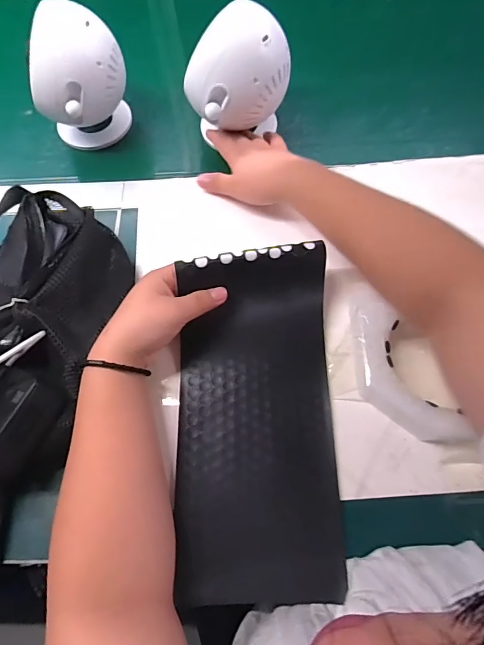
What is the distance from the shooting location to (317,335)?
36.3 centimetres

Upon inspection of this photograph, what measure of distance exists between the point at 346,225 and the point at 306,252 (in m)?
0.045

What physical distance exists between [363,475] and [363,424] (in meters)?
0.042

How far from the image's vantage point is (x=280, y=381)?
0.354 meters

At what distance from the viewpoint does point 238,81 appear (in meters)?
0.386

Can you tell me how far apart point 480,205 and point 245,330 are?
0.301m

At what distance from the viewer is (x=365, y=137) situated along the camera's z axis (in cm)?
48.2

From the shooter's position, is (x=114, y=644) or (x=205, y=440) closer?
(x=114, y=644)

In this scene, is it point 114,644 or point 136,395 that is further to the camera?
point 136,395

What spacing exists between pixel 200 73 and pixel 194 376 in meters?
0.300

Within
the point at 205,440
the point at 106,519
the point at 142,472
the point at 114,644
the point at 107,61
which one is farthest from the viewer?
the point at 107,61

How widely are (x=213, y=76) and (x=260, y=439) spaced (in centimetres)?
34.7

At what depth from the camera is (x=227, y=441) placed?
334 mm

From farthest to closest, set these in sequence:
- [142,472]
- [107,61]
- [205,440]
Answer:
[107,61]
[205,440]
[142,472]

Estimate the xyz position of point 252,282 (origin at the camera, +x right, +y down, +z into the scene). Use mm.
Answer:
(10, -37, 368)

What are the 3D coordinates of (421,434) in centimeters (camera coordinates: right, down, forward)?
(14.9, 9.3, 32.6)

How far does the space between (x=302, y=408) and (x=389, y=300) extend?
120 mm

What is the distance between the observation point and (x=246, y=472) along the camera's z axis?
323 mm

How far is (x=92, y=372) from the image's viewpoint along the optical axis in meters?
0.314

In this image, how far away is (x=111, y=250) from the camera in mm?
397

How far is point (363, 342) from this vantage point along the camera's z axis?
1.102ft

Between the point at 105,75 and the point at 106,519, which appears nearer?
the point at 106,519

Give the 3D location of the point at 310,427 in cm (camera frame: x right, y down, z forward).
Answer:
(5.9, 9.0, 33.8)
